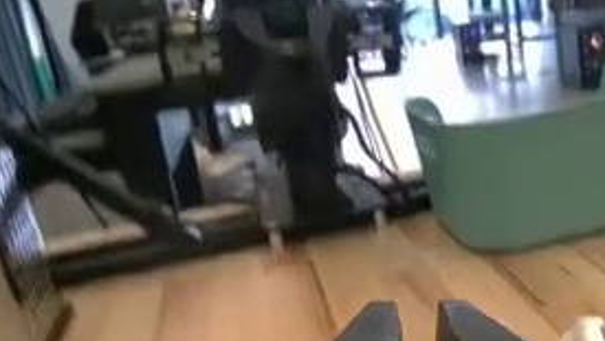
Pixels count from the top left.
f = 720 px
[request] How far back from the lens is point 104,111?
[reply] I'd say 1188 millimeters.
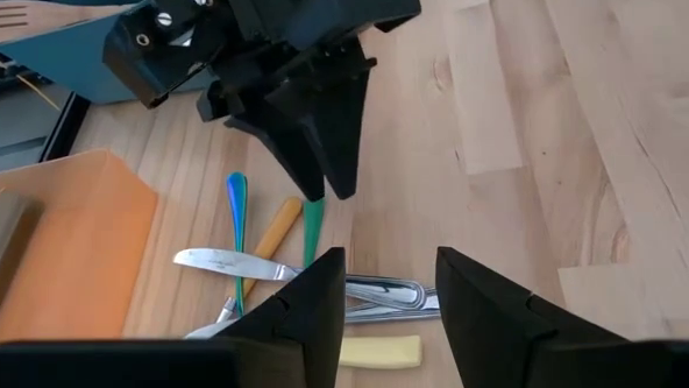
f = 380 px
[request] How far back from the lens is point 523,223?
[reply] I'd say 257 millimeters.
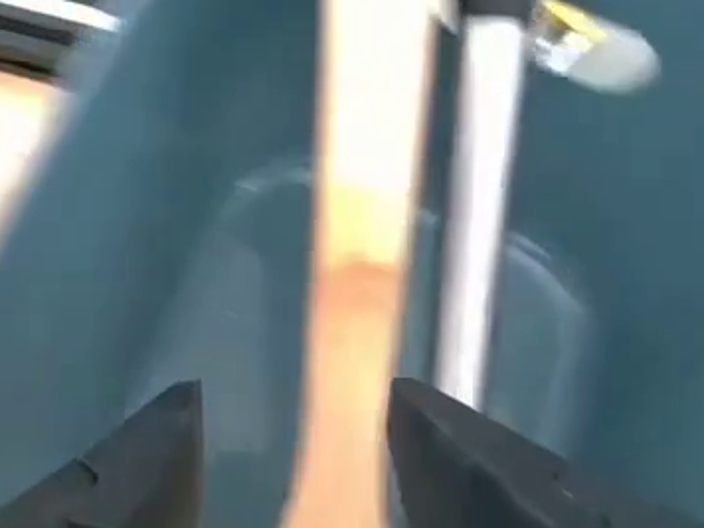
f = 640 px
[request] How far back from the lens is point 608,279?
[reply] I'd say 242 millimeters.
